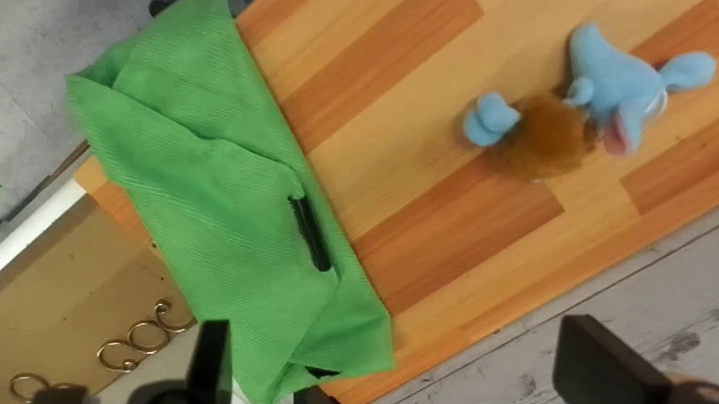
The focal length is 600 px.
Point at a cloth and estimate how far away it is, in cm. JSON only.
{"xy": [234, 165], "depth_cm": 32.1}
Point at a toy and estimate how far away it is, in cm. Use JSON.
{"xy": [541, 139], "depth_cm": 29.3}
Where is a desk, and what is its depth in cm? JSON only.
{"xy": [385, 49], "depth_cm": 29.7}
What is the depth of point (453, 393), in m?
0.377
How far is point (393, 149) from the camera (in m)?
0.323
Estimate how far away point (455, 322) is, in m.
0.380
